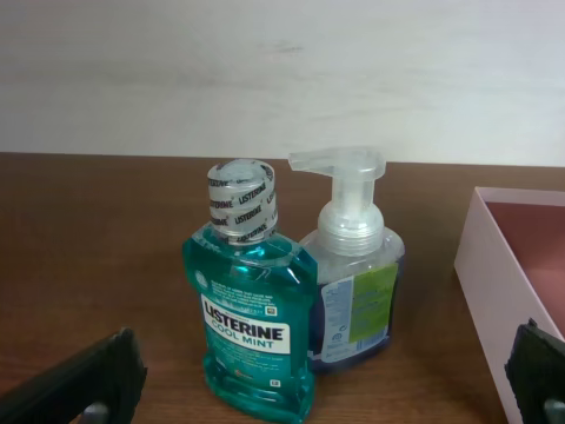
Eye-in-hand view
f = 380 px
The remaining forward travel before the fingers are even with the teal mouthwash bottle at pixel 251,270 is 84 mm.
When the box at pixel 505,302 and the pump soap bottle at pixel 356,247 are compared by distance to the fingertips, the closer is the pump soap bottle.
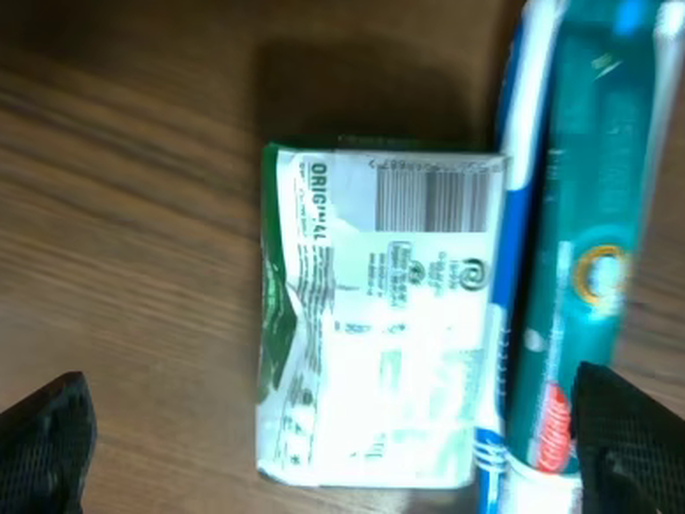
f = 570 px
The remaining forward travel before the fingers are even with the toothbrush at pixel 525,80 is 67 mm.
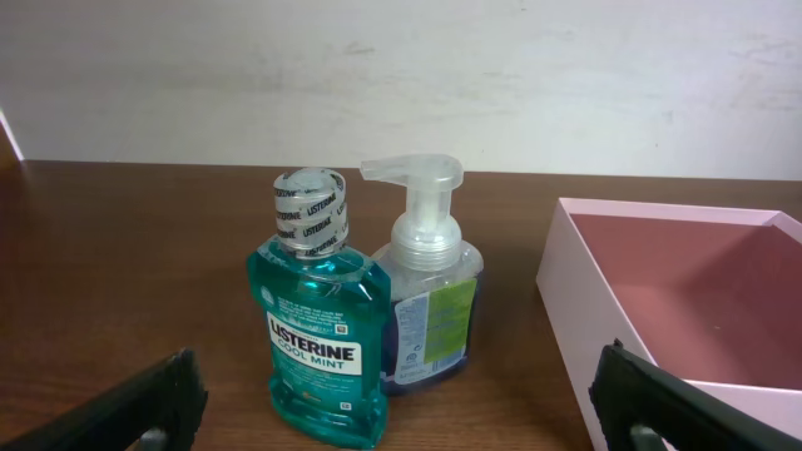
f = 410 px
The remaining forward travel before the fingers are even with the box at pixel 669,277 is 254 mm.
